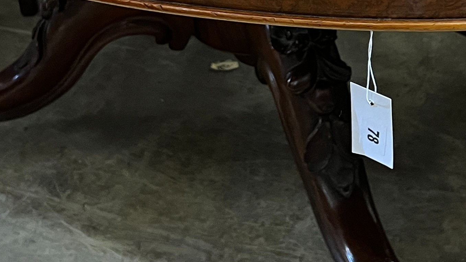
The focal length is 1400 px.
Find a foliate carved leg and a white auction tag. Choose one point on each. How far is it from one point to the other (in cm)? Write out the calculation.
Foliate carved leg: at (352, 210), depth ≈ 159.4 cm
White auction tag: at (372, 119), depth ≈ 139.4 cm
Gap in the image plane ≈ 13.1 cm
Depth gap = 159.4 - 139.4 = 20.0 cm
Straight-line distance = √(gap in the image plane² + depth gap²) = √(13.1² + 20.0²) = 23.9 cm
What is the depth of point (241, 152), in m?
1.822
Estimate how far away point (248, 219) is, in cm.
172.2
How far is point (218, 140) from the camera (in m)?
1.843
